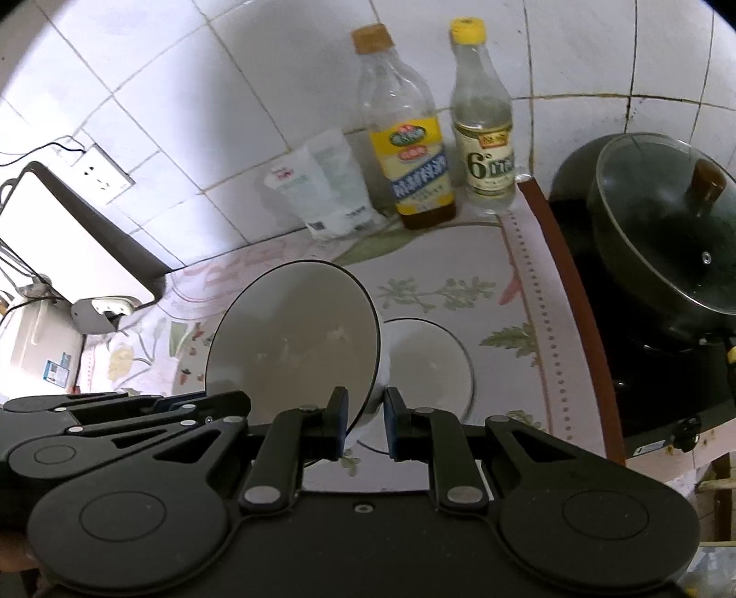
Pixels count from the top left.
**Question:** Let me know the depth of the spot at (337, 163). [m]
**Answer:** 0.384m

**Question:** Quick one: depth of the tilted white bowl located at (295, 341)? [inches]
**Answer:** 7.9in

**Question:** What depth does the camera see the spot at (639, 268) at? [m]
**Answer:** 0.237m

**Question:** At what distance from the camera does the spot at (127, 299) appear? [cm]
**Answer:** 54.8cm

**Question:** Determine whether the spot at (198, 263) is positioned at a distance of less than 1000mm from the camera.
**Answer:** yes

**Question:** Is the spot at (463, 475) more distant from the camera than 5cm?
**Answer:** yes

